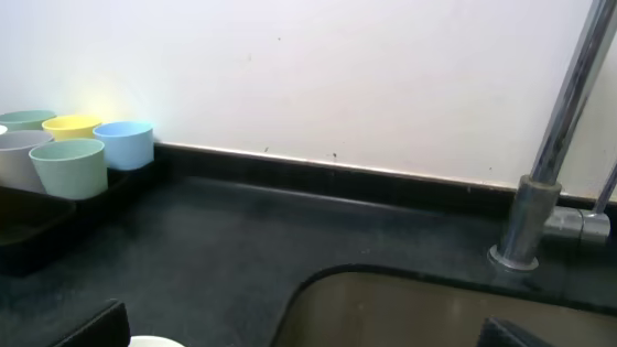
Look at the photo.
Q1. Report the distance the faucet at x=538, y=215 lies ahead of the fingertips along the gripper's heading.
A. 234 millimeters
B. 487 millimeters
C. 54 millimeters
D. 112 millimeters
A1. A. 234 millimeters

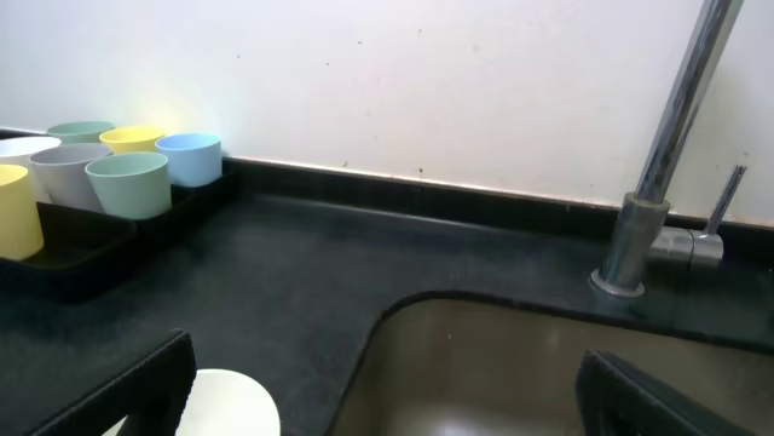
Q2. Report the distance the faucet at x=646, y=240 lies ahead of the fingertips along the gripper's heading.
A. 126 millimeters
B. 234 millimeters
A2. B. 234 millimeters

